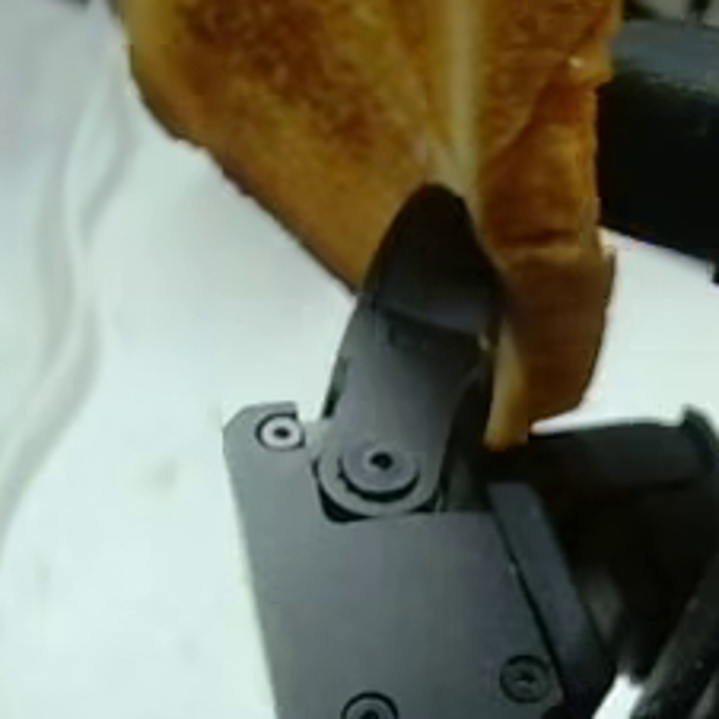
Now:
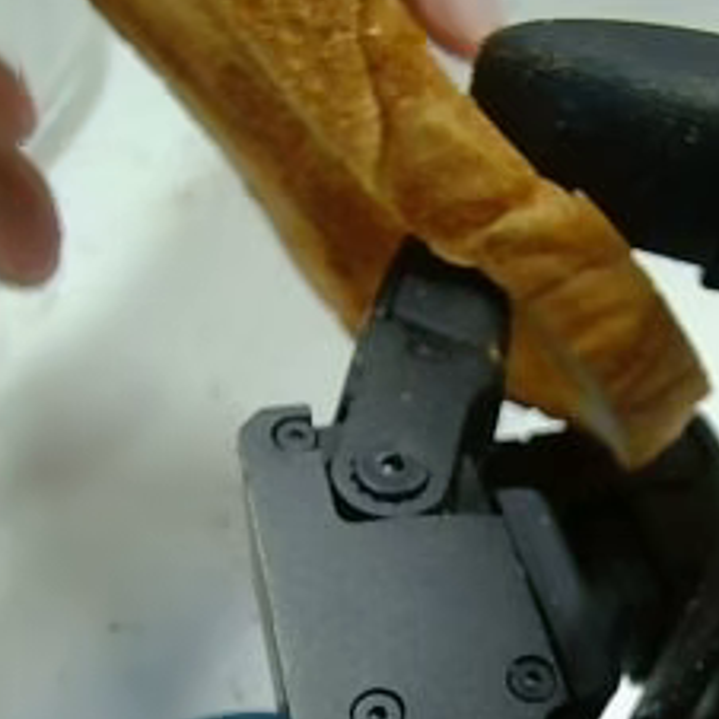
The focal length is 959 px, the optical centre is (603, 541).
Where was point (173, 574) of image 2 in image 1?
out of view
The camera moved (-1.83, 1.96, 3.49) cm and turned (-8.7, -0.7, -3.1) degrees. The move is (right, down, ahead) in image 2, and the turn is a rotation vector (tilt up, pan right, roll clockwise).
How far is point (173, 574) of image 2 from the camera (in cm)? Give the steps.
Same point in image 1: out of view, so can't triangulate
Depth: about 20.1 cm
